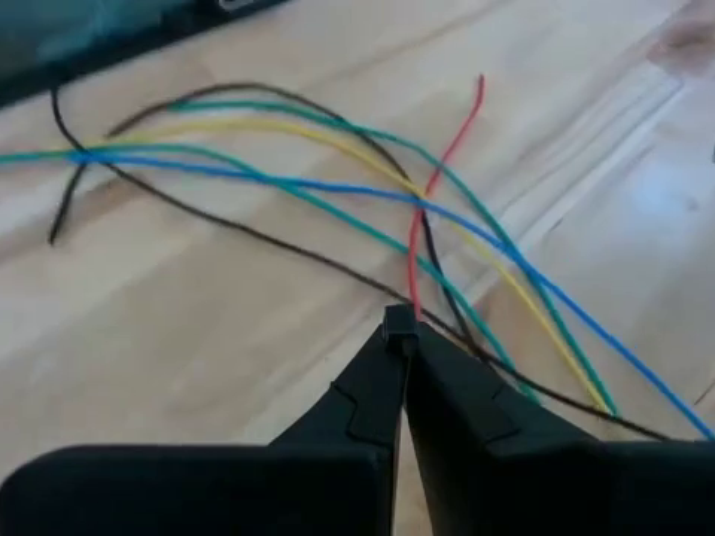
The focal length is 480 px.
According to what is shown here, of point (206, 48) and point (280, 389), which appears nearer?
point (280, 389)

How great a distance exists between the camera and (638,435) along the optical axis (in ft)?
0.565

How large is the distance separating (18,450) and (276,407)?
0.251ft

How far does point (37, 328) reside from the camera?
0.167 m

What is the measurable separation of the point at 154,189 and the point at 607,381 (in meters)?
0.198

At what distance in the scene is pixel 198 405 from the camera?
160 mm

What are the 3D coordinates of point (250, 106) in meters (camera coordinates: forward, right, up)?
(0.236, -0.052, 0.080)

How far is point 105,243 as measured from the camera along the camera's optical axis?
18.7 cm

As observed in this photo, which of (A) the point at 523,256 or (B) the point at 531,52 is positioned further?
(B) the point at 531,52

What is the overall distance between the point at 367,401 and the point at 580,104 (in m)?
0.263

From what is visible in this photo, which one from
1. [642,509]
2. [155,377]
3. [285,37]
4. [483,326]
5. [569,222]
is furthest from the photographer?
[285,37]

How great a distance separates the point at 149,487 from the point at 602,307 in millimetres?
203

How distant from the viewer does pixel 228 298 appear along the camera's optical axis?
181 mm

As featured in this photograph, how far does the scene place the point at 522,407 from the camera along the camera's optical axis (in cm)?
6.6

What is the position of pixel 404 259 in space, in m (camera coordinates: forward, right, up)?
(0.200, 0.020, 0.004)

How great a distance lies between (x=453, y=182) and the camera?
22.7 centimetres

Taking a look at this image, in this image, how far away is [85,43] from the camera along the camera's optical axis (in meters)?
0.248

